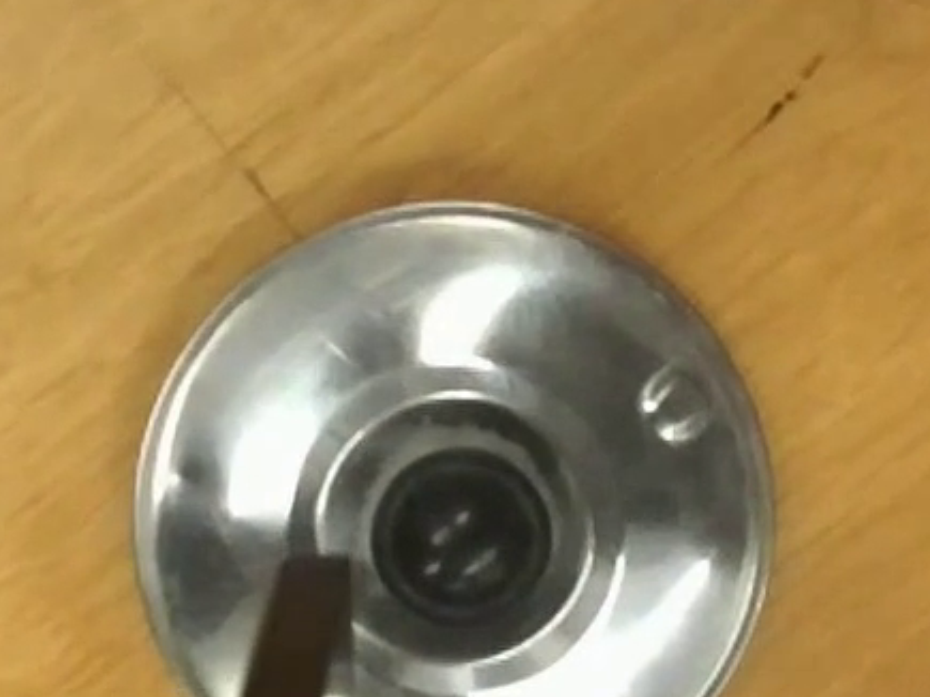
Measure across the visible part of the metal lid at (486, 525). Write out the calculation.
Actual size ≈ 9.4 cm
Edge pixels: (196, 339), (723, 677)
Size in the image = √((723 − 196)² + (677 − 339)²) = 626 px
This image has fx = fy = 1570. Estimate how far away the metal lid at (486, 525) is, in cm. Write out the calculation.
Distance from the camera = focal length × actual size / size in the image = 1570 × 9.4 / 626 = 23.6 cm
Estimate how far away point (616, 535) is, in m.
0.232
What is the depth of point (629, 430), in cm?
23.2
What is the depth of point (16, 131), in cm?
23.6
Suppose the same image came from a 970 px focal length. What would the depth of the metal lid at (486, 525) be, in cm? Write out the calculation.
Distance from the camera = focal length × actual size / size in the image = 970 × 9.4 / 626 = 14.6 cm
